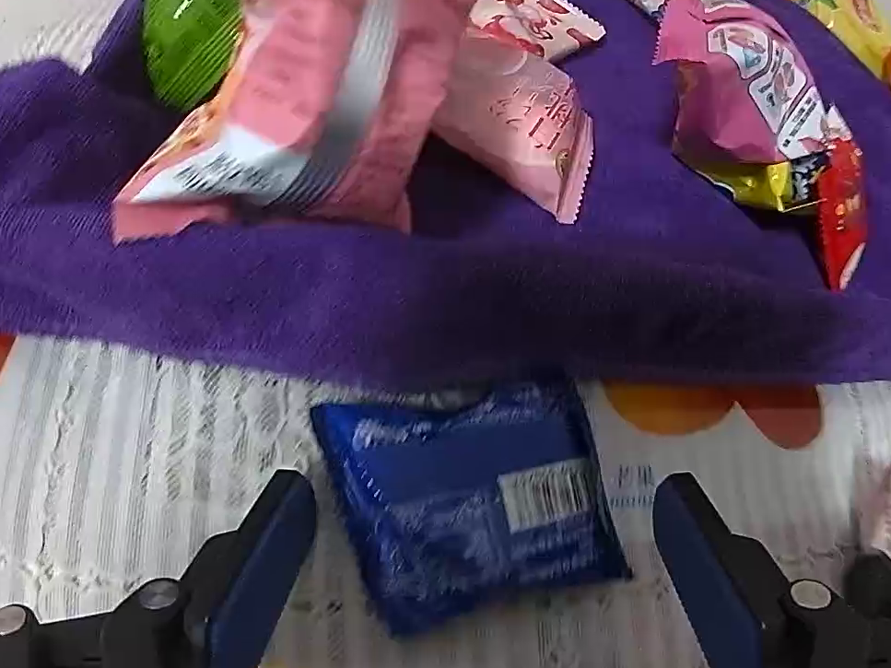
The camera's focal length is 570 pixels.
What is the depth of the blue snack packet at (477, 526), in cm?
12.2
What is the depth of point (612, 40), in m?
0.231
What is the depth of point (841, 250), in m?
0.181
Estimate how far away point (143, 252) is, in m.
0.097
